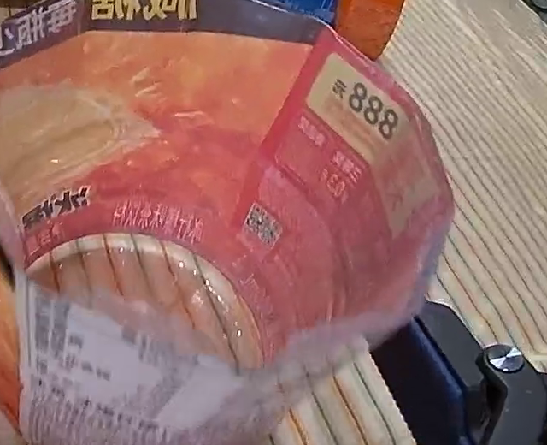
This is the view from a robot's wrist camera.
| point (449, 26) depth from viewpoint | 36 centimeters |
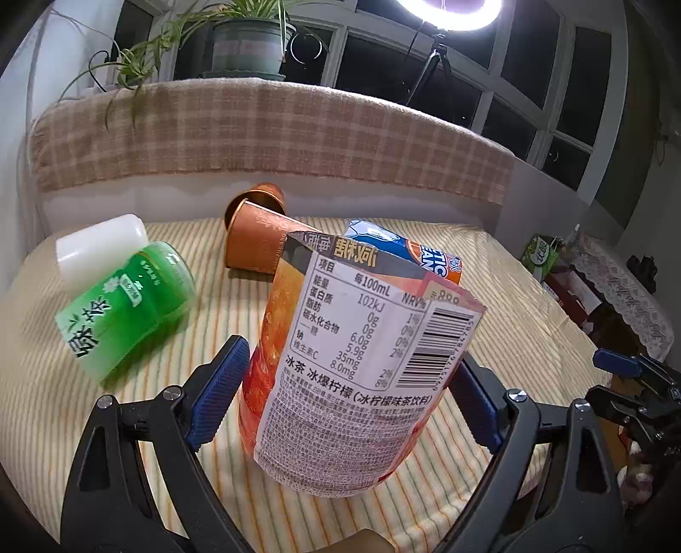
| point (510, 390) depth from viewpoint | 7 centimeters |
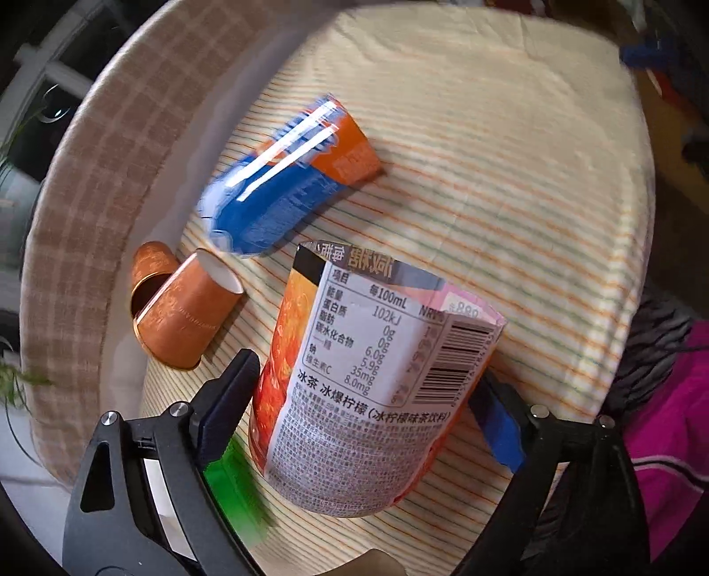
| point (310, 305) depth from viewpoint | 8 centimeters |
